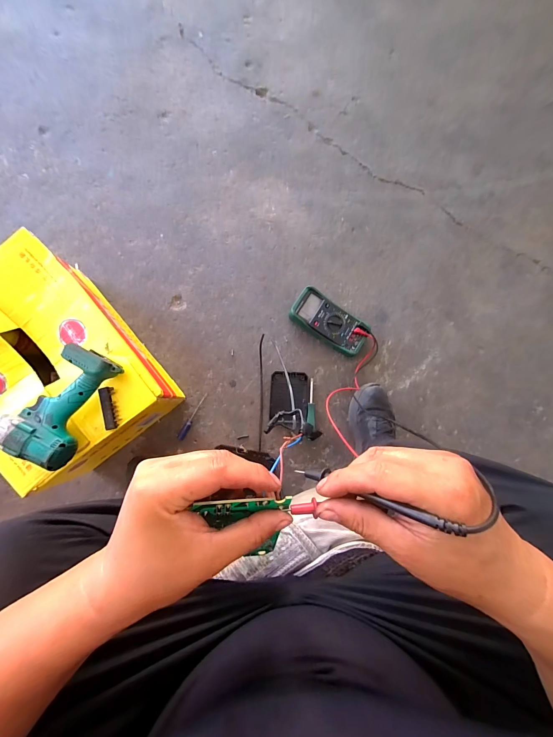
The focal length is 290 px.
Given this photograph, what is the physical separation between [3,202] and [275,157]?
71.2 centimetres

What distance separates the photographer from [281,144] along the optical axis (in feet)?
2.694

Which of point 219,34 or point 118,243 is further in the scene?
point 219,34

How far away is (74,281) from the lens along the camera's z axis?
1.788 feet

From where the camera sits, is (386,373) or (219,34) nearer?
(386,373)

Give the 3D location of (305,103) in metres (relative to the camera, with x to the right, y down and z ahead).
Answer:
(0.085, -0.762, 0.841)

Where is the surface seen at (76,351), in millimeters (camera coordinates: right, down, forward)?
(-316, -27, 462)

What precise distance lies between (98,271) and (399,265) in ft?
2.608

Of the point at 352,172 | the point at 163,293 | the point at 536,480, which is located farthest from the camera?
the point at 352,172

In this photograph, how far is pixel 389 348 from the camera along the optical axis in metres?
0.775

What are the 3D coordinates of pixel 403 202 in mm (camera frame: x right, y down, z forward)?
(361, -472, 831)

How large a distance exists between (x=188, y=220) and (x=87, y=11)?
67.9 cm

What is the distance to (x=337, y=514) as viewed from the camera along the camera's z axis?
20.2 cm

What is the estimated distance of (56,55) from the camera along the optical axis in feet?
2.600

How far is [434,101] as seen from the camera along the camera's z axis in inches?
34.92

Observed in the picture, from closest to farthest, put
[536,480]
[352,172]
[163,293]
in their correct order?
1. [536,480]
2. [163,293]
3. [352,172]

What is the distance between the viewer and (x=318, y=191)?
0.819 m

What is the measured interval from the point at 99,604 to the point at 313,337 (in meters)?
0.660

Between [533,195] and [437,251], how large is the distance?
1.162ft

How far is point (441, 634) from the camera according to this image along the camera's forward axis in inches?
11.41

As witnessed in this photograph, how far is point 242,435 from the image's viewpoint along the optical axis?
0.721 meters

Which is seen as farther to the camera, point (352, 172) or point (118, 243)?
point (352, 172)

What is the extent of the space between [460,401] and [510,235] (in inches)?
19.74
